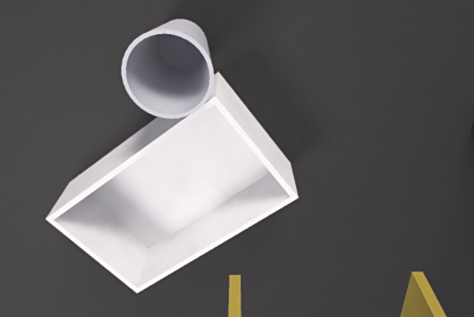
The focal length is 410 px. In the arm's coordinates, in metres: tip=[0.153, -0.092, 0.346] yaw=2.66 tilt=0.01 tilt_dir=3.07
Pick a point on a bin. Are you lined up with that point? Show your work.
Bin: pixel (175, 190)
Going straight down, the gripper lands at: (266, 55)
Offset right in the picture ≈ -0.096 m
Offset up in the picture ≈ -0.146 m
Picture right, in the arm's axes = (cos(yaw), sin(yaw)) = (cos(2.66), sin(2.66)) = (-0.886, 0.463)
Picture up, in the arm's axes = (-sin(yaw), cos(yaw)) = (-0.463, -0.886)
Move = offset right · picture right + offset up · picture up = -0.096 · (-0.886, 0.463) + (-0.146) · (-0.463, -0.886) = (0.153, 0.085) m
Target = tip + move = (0.153, -0.092) + (0.153, 0.085) = (0.306, -0.007) m
Length of the move = √(0.153² + 0.085²) = 0.175 m
Lined up (within 0.02 m)? 0.175 ≥ 0.02, so no
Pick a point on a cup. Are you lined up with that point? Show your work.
Cup: pixel (169, 70)
Going straight down, the gripper lands at: (266, 55)
Offset right in the picture ≈ -0.088 m
Offset up in the picture ≈ -0.008 m
Picture right, in the arm's axes = (cos(yaw), sin(yaw)) = (cos(2.66), sin(2.66)) = (-0.886, 0.463)
Picture up, in the arm's axes = (-sin(yaw), cos(yaw)) = (-0.463, -0.886)
Move = offset right · picture right + offset up · picture up = -0.088 · (-0.886, 0.463) + (-0.008) · (-0.463, -0.886) = (0.082, -0.034) m
Target = tip + move = (0.153, -0.092) + (0.082, -0.034) = (0.235, -0.126) m
Length of the move = √(0.082² + (-0.034)²) = 0.089 m
Lined up (within 0.02 m)? 0.089 ≥ 0.02, so no
